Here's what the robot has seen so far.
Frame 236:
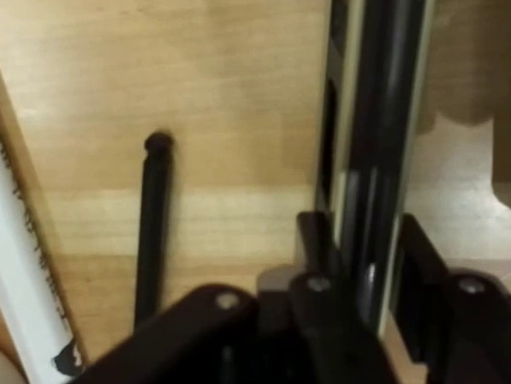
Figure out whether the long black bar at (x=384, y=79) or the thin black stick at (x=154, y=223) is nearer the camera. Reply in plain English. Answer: It looks like the long black bar is nearer.
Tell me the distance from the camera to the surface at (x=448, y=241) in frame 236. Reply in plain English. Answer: Roughly 7.9 in from the viewpoint.
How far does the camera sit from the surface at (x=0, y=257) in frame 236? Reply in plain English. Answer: Estimated at 8.7 in.
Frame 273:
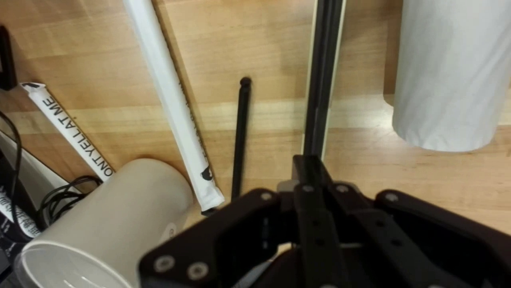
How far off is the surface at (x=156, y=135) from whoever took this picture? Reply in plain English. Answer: Somewhere near 11.4 in.
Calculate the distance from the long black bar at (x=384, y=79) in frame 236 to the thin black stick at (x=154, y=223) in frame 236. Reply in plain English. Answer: Approximately 4.3 in.
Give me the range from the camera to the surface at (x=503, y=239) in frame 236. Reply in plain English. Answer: It's 7.7 in away.
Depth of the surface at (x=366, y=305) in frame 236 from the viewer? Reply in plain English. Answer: 6.0 in, roughly.
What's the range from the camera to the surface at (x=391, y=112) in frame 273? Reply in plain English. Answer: Its depth is about 8.6 in.
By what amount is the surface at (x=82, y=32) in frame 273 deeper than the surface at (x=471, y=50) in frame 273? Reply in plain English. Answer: It's 4.4 in deeper.
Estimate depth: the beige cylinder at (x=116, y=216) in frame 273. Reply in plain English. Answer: The depth is 9.3 in.
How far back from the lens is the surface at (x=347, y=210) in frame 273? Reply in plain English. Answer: Somewhere near 4.3 in.
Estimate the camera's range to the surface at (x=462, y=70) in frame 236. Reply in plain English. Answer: Looks like 6.9 in.
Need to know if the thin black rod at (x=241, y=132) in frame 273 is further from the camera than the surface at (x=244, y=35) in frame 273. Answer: Yes.
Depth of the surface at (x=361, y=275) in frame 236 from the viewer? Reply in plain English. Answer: Around 5.9 in.
